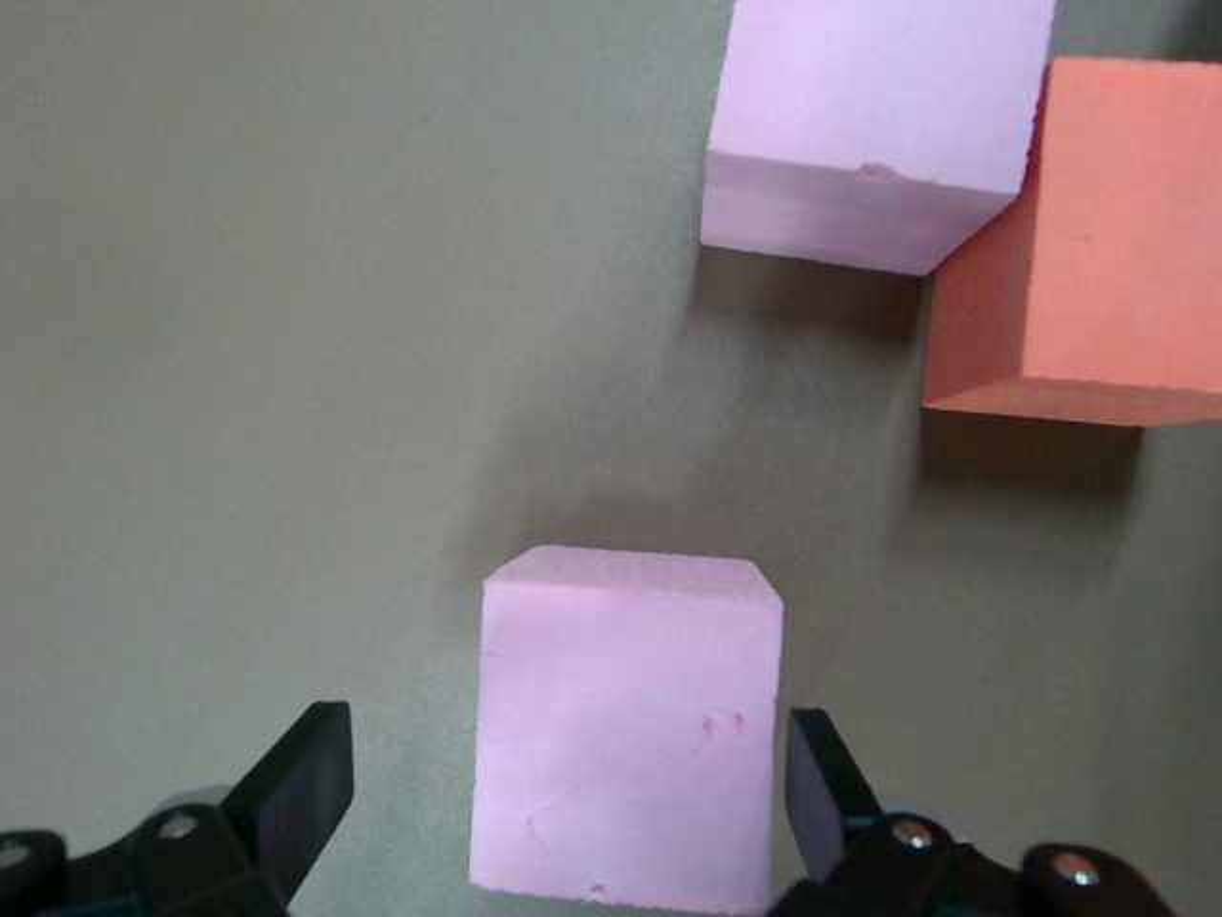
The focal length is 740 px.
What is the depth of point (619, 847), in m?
0.146
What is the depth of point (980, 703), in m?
0.199
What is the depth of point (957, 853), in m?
0.101
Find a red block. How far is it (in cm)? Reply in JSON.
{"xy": [1079, 310], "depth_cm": 14.0}
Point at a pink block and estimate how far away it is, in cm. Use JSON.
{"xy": [631, 667], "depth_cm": 14.6}
